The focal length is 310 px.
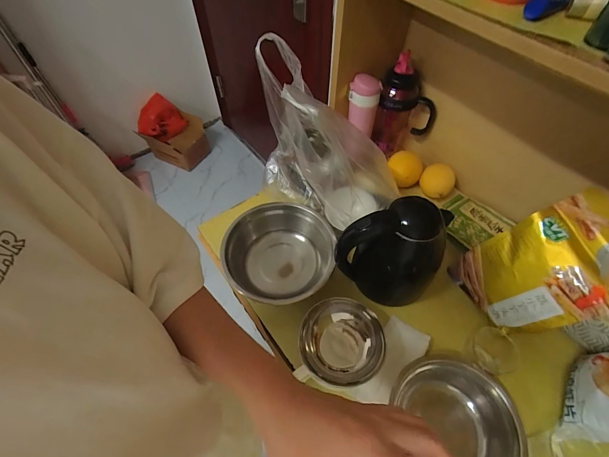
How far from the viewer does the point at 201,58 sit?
2084mm

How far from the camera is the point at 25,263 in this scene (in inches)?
6.90

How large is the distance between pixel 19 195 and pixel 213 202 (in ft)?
6.35

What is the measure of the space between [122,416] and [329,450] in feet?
0.47

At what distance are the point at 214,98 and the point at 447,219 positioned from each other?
217.5 centimetres

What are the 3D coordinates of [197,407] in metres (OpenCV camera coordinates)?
(-0.102, 0.170, 0.296)

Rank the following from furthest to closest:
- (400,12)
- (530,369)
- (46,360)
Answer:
(400,12) → (530,369) → (46,360)

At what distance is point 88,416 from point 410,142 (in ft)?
2.84

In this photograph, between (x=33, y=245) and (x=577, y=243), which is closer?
(x=33, y=245)

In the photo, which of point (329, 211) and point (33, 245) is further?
point (329, 211)

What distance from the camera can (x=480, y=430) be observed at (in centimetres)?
48.2

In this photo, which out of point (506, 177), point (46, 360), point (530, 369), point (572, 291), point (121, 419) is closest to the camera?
point (46, 360)

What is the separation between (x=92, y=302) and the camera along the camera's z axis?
8.25 inches

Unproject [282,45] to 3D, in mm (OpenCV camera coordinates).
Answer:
(-40, -332, 568)

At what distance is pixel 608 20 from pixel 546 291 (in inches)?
14.47

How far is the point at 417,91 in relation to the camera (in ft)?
2.47

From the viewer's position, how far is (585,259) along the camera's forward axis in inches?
18.47

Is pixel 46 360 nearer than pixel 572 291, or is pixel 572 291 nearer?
pixel 46 360

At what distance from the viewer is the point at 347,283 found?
25.48 inches

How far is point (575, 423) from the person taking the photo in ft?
1.59

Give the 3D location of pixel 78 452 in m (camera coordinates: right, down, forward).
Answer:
(-0.135, 0.134, 0.187)

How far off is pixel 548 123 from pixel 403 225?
0.61 m

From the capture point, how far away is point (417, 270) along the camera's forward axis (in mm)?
588
